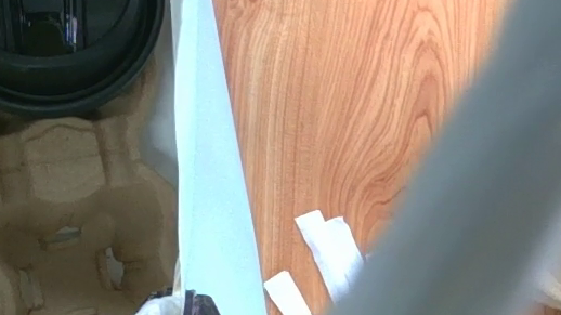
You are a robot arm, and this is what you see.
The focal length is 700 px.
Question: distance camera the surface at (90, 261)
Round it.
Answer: Approximately 31 centimeters.

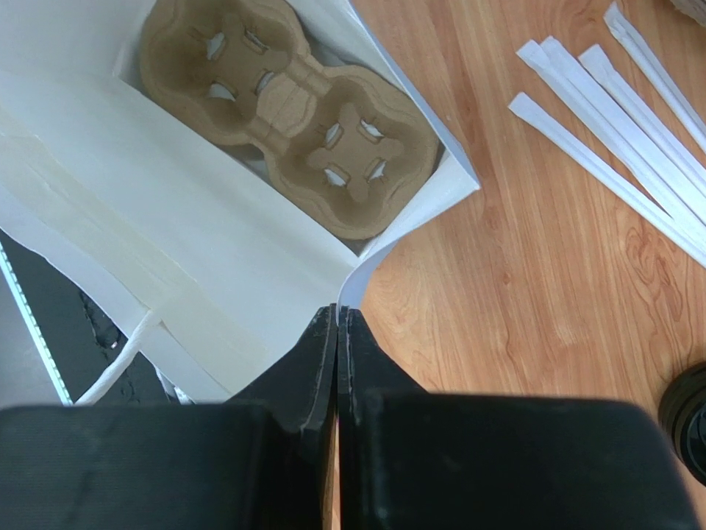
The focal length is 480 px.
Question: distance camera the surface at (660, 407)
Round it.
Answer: Approximately 38 centimeters.

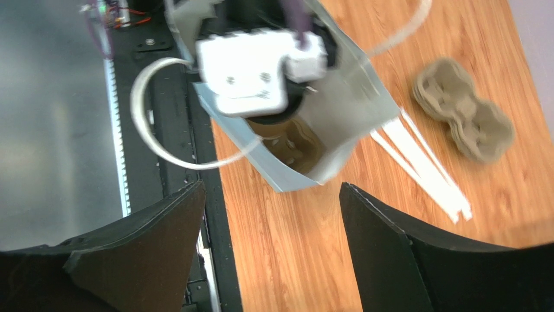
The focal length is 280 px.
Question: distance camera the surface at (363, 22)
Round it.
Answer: Approximately 58 centimeters.

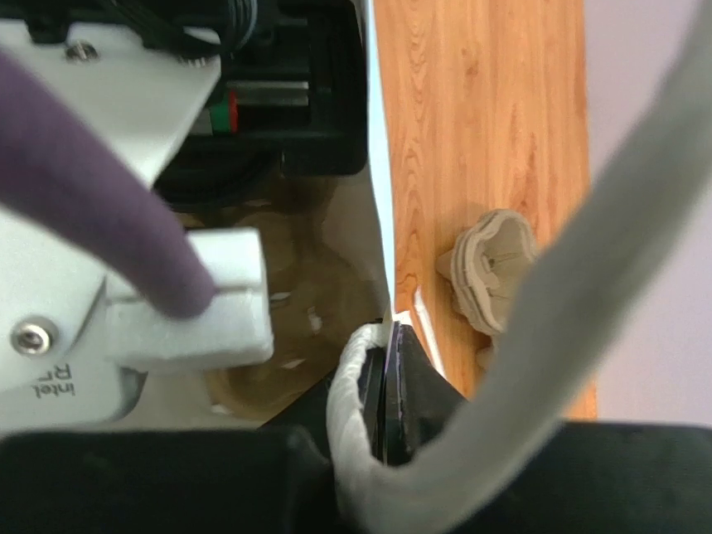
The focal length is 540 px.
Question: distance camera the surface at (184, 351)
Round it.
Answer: Approximately 8 centimeters.

